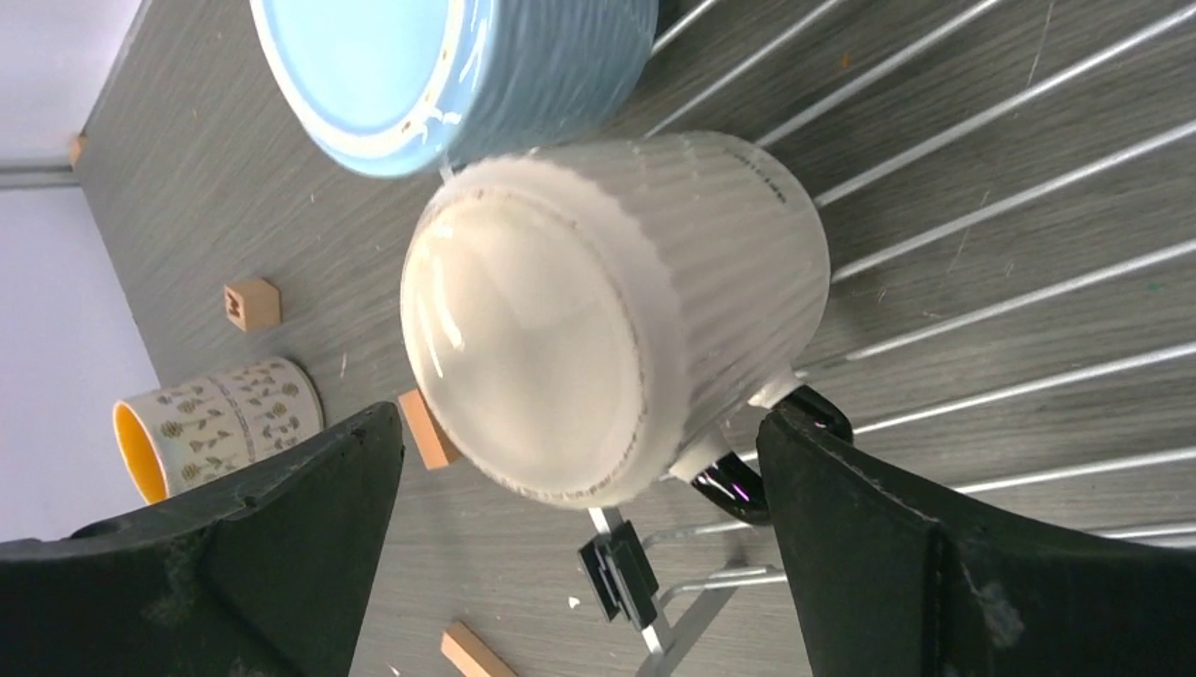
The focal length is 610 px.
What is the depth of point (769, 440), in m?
0.14
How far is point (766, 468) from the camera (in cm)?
14.2
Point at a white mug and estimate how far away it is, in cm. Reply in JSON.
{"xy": [213, 423], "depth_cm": 42.7}
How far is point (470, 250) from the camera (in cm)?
13.3
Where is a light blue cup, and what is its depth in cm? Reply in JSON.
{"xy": [429, 83], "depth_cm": 14.7}
